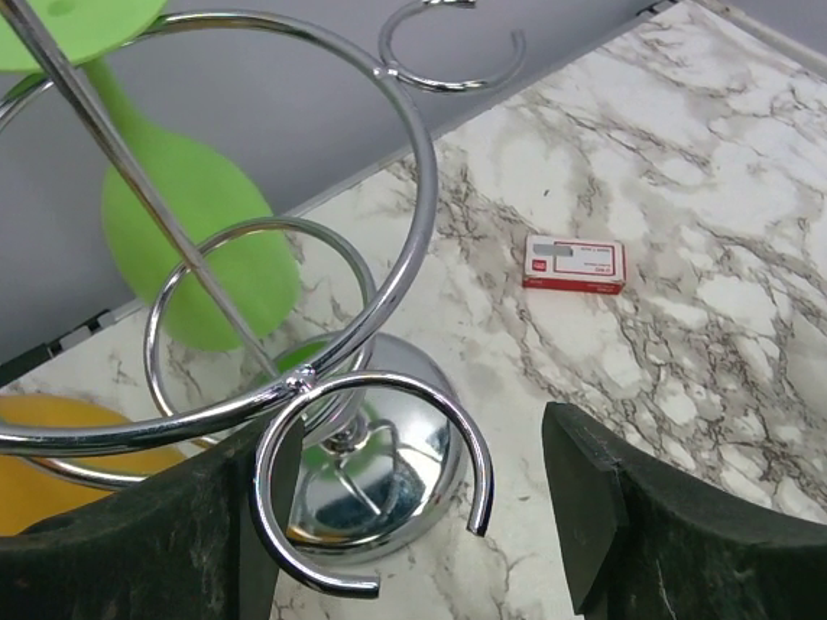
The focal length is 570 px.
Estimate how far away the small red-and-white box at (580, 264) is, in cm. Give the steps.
True size ~ 7.0 cm
Edge pixels: (524, 260), (625, 269)
Size in pixels = sqrt((625 - 524)**2 + (269 - 260)**2) = 101 px
Distance = focal length * true size / size in pixels = 570 * 7.0 / 101 = 39.5 cm
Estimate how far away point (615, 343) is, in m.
0.387
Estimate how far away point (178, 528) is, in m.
0.078
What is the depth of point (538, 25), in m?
0.525
